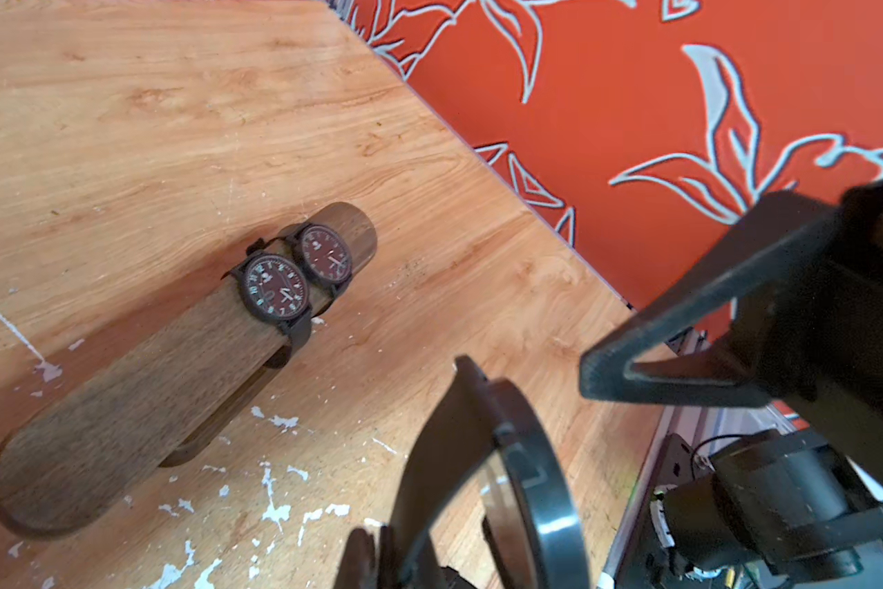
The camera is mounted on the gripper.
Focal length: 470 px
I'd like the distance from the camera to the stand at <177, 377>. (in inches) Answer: 8.9 in
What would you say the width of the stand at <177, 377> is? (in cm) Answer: 5.0 cm
